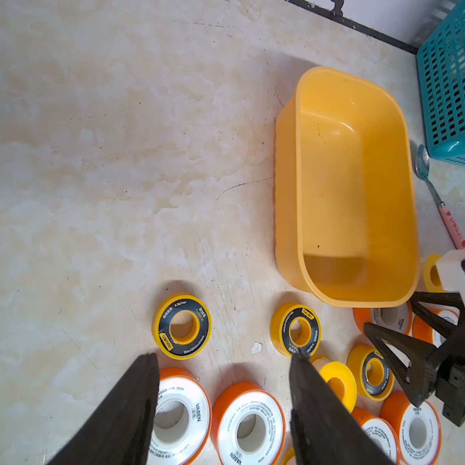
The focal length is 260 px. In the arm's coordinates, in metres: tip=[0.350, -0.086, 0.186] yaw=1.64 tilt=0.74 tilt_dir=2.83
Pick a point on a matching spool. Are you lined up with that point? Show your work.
Matching spool: pixel (368, 367)
Where the gripper would land if lowered vertically: (162, 319)
Offset right in the picture ~ 0.248 m
Offset up in the picture ~ -0.062 m
Picture right, in the arm's axes = (cos(yaw), sin(yaw)) = (cos(1.64), sin(1.64)) = (-0.069, 0.998)
Picture up, in the arm's axes = (-sin(yaw), cos(yaw)) = (-0.998, -0.069)
Move = offset right * picture right + offset up * picture up = 0.248 * (-0.069, 0.998) + (-0.062) * (-0.998, -0.069) = (0.045, 0.252) m
New position = tip + move = (0.350, -0.086) + (0.045, 0.252) = (0.395, 0.166) m
Length of the move = sqrt(0.045**2 + 0.252**2) = 0.256 m
Lined up (within 0.02 m)? 0.256 >= 0.02, so no
